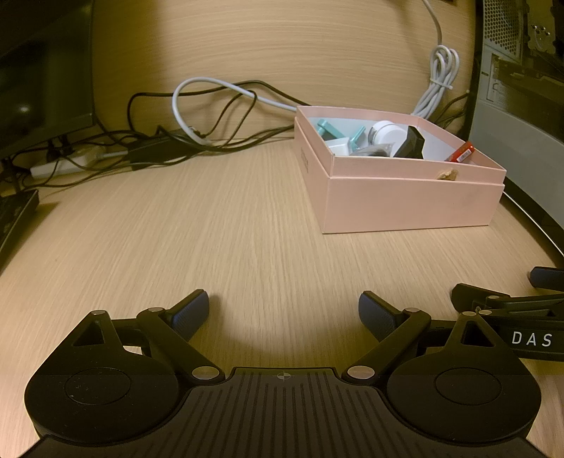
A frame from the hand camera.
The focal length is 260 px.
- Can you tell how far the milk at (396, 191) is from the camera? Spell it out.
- Milk not visible
